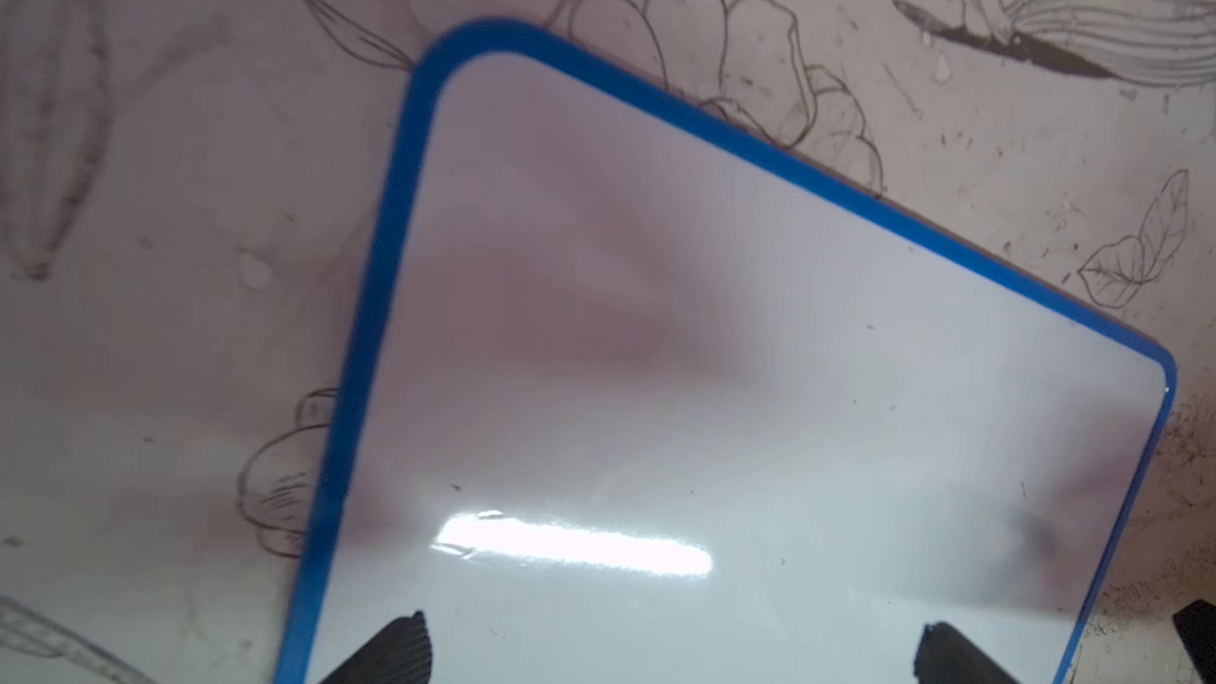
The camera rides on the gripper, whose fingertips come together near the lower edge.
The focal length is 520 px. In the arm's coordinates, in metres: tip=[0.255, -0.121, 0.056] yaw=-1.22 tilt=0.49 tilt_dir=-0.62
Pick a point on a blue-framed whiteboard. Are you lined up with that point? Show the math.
Blue-framed whiteboard: pixel (719, 425)
Spot straight below the gripper: (605, 526)
Error right in the picture ≈ 0.034 m
Error up in the picture ≈ 0.022 m
Picture right, in the arm's axes = (cos(yaw), sin(yaw)) = (cos(-1.22), sin(-1.22)) = (0.344, -0.939)
Picture up, in the arm's axes = (-sin(yaw), cos(yaw)) = (0.939, 0.344)
Move = error right * picture right + error up * picture up = 0.034 * (0.344, -0.939) + 0.022 * (0.939, 0.344) = (0.032, -0.024) m
Target = tip + move = (0.255, -0.121) + (0.032, -0.024) = (0.287, -0.145) m
Length of the move = sqrt(0.032^2 + (-0.024)^2) = 0.040 m
Lined up (within 0.02 m)? 0.040 >= 0.02, so no
